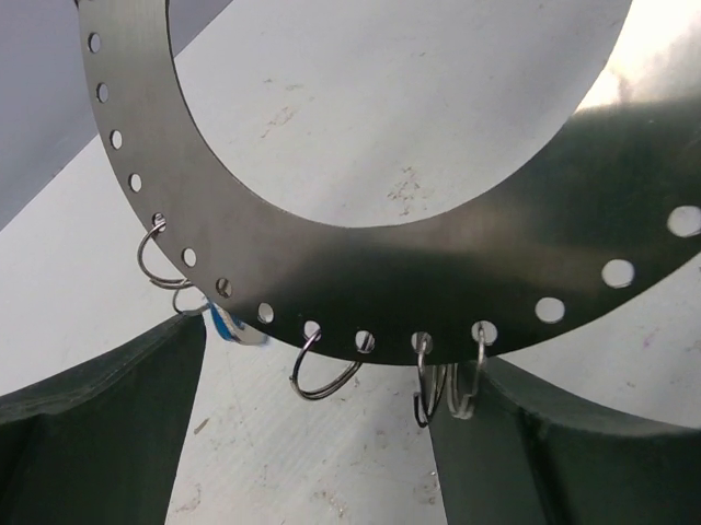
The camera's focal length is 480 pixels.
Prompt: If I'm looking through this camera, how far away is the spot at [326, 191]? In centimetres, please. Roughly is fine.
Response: ~33 centimetres

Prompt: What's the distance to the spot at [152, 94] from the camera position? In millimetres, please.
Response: ~102 millimetres

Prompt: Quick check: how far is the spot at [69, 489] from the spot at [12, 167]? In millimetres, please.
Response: ~555 millimetres

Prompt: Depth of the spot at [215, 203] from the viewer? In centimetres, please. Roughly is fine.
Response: ~10 centimetres

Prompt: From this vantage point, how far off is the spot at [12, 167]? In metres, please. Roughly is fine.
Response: ~0.50 metres

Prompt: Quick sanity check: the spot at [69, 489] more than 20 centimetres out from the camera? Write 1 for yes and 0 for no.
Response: 0

